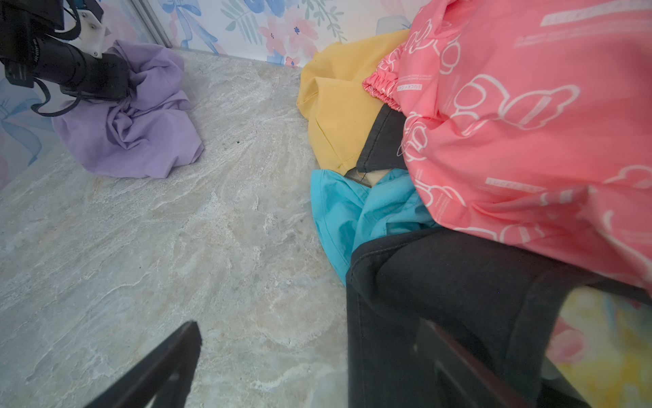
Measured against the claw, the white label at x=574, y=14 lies right.
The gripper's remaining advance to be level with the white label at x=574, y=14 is 3.3 inches.
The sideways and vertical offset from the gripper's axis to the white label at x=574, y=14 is 5.5 inches to the right and 4.5 inches up.
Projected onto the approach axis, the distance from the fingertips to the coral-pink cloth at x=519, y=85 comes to 3.5 inches.
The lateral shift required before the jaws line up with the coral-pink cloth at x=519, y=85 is 5.0 inches to the right.
